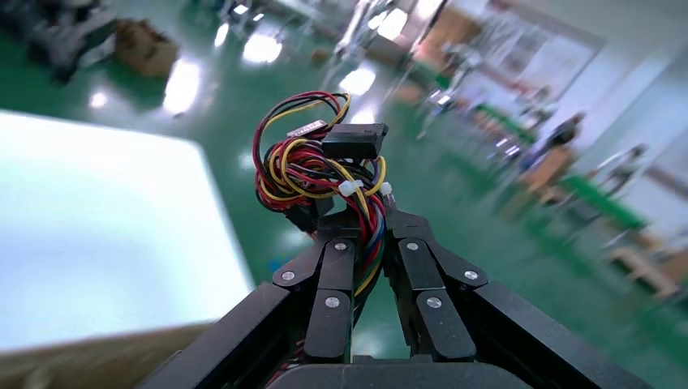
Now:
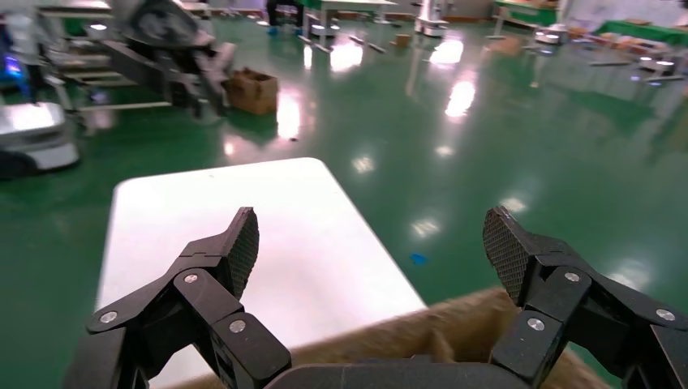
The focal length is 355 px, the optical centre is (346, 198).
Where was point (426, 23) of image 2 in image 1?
[345, 49]
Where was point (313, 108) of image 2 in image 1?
[213, 89]
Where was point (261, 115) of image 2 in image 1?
[148, 77]
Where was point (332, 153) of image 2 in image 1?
[218, 141]
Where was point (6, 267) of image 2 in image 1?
out of view
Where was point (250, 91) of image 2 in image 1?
[142, 47]
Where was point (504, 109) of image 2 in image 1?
[390, 148]
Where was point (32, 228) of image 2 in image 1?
out of view
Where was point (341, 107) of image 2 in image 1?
[241, 98]
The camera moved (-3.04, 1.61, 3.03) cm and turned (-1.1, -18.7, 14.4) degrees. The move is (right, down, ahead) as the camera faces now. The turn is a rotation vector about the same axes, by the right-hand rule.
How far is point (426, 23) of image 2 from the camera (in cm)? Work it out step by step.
Same point in image 1: (345, 49)
Lens distortion: small
Without the rotation = (345, 49) rotated by (1.1, 18.7, -14.4) degrees = (423, 26)
Shift in x = 423 - 426 = -3 px, too small to triangulate
Depth: about 546.2 cm
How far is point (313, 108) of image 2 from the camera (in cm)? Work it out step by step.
Same point in image 1: (213, 89)
Lens distortion: small
Without the rotation = (213, 89) rotated by (1.1, 18.7, -14.4) degrees = (311, 110)
Shift in x = 311 - 313 = -2 px, too small to triangulate
Depth: about 268.0 cm
